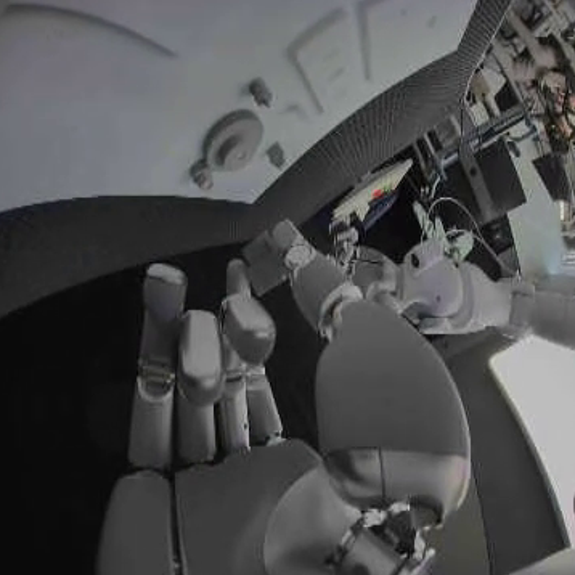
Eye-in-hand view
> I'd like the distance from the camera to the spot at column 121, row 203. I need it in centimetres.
I'd estimate 16 cm.
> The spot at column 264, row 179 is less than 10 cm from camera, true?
Nope.
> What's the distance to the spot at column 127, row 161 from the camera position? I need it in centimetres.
13 cm or so.
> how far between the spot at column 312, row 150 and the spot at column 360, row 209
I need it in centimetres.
roughly 152 cm
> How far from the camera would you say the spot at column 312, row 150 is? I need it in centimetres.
33 cm, roughly.
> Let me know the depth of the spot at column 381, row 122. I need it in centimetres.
Around 35 cm.
